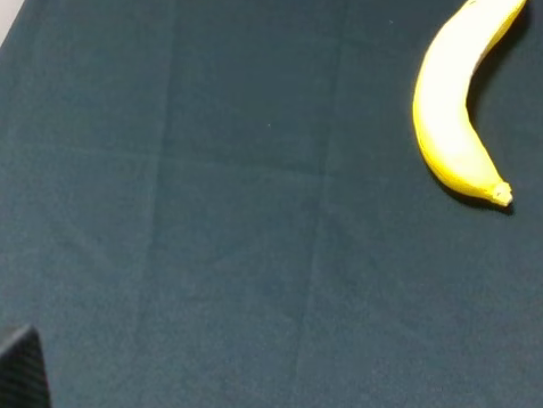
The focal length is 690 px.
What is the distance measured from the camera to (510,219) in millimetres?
392

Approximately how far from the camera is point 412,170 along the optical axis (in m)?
0.41

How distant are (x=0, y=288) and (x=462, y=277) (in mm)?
246

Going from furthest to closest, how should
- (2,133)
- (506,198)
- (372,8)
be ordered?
1. (372,8)
2. (2,133)
3. (506,198)

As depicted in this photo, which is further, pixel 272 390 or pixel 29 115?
pixel 29 115

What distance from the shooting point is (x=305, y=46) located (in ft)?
1.52

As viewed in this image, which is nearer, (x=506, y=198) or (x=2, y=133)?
(x=506, y=198)

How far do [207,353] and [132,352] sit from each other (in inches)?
1.48

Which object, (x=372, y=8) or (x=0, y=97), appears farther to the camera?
(x=372, y=8)

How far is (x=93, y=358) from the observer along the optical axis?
35.3 centimetres

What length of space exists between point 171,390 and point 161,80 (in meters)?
0.20

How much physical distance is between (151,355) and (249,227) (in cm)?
8.7

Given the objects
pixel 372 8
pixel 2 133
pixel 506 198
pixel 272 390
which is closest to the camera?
pixel 272 390

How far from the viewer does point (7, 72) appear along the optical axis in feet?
1.48

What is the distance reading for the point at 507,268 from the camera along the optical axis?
0.38 m

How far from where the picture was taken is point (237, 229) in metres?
0.39

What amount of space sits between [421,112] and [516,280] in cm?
11.2

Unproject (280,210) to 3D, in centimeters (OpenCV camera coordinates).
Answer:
(0.5, 0.4, 39.6)

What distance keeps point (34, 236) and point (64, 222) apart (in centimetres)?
1.7

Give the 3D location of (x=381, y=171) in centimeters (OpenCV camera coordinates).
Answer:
(6.6, -1.9, 41.0)

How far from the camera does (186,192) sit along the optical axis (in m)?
0.40

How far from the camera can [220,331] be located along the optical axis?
359 millimetres

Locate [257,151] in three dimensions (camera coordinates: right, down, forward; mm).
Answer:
(-8, -32, 418)
